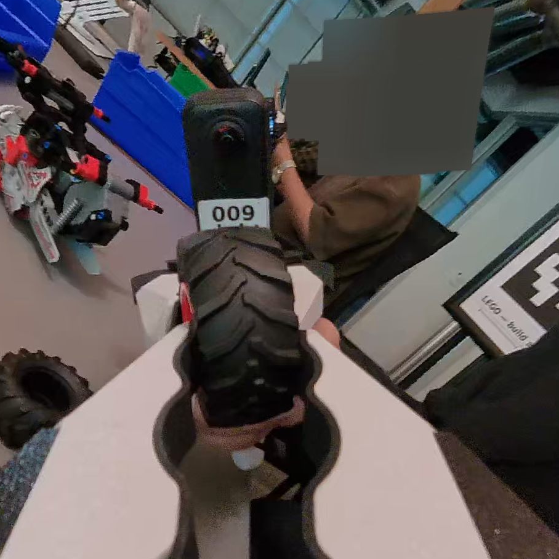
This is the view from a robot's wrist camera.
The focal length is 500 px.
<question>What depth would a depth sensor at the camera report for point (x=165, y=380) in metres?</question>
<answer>0.105 m</answer>
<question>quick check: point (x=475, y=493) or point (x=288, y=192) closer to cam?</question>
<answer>point (x=475, y=493)</answer>
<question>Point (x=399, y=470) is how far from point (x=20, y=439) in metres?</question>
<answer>0.207 m</answer>
